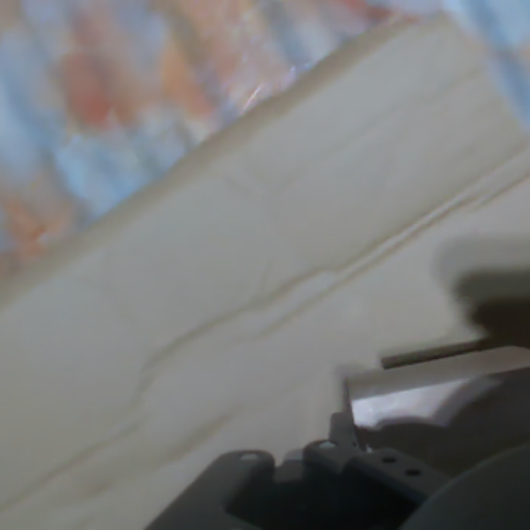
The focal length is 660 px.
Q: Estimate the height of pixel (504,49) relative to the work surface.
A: about 0.0 centimeters
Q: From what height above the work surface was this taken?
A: about 33.6 centimeters
